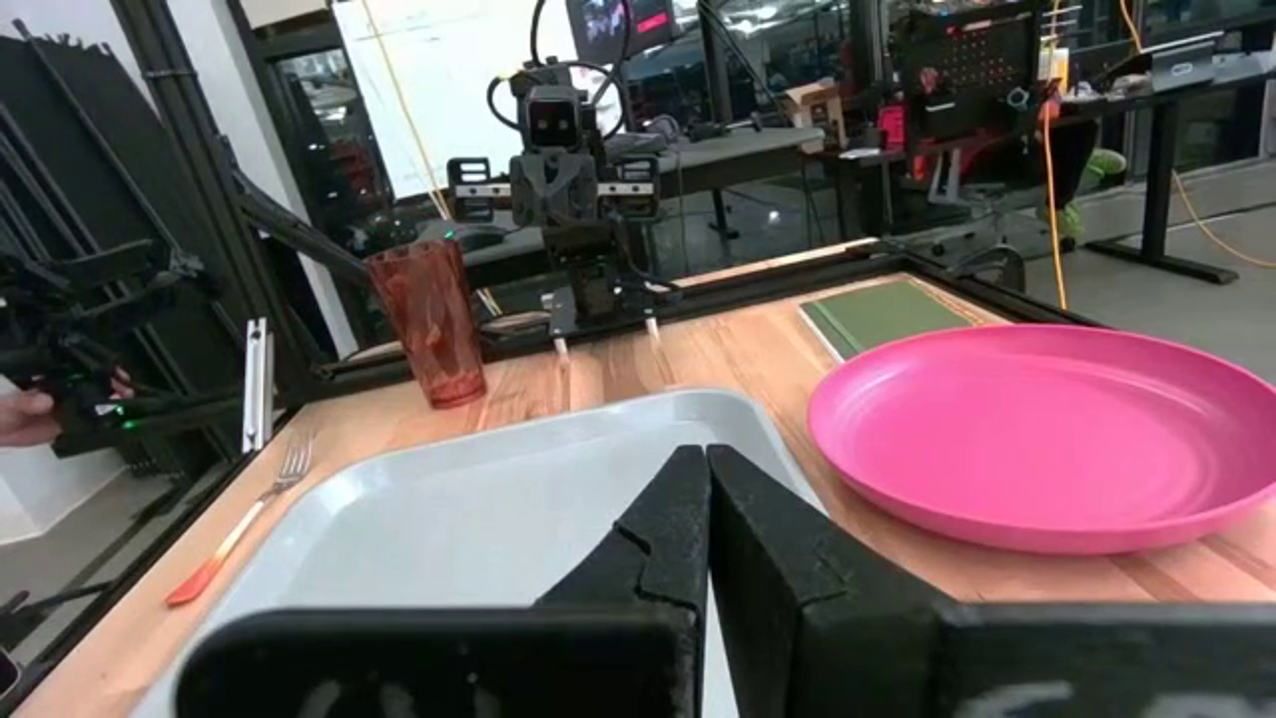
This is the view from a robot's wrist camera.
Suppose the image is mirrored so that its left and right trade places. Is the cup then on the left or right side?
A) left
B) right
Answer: B)
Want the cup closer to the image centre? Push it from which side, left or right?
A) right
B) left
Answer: B)
